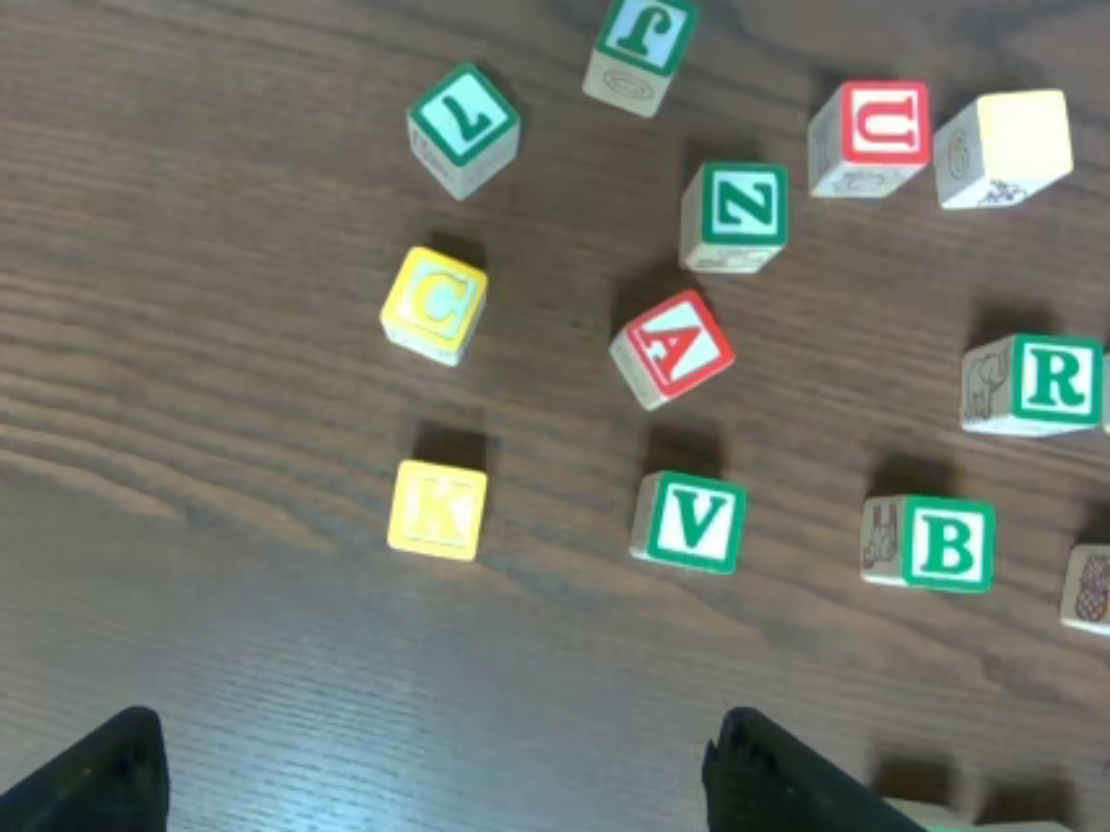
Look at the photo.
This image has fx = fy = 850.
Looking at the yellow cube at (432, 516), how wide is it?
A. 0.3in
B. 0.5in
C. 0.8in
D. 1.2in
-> D. 1.2in
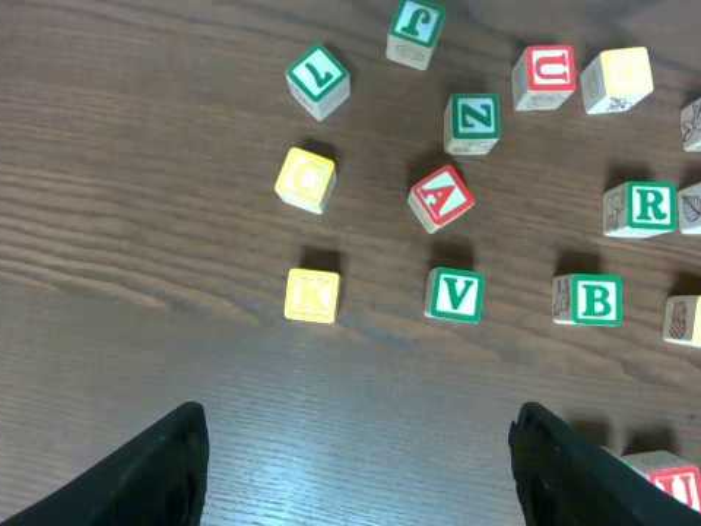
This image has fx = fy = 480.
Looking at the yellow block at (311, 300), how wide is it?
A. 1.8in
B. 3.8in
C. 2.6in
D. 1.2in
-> D. 1.2in
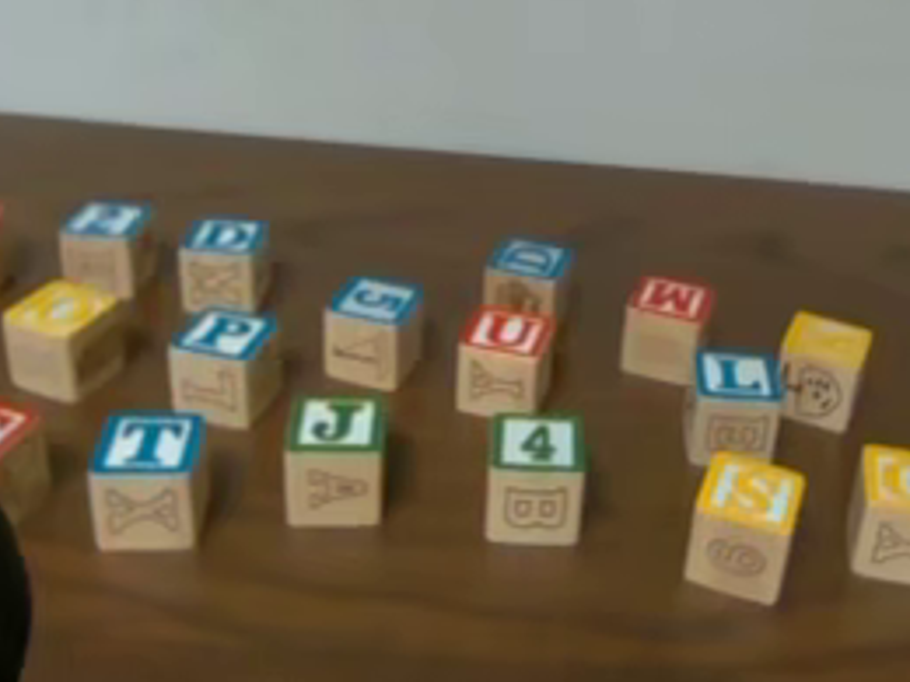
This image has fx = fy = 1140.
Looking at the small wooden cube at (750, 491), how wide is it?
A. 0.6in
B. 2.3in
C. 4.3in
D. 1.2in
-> D. 1.2in
